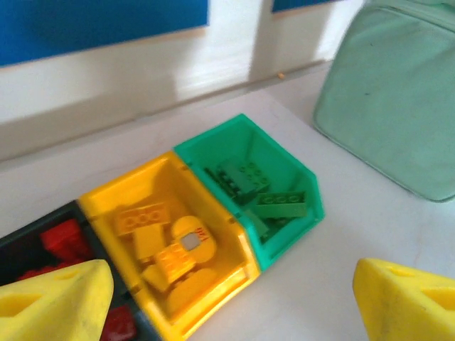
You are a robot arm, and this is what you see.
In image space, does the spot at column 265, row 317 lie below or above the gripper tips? below
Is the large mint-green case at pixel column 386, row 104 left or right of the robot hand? right
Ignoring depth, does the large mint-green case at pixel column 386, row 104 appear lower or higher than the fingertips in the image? higher
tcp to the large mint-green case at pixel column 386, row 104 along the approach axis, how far around 321 mm
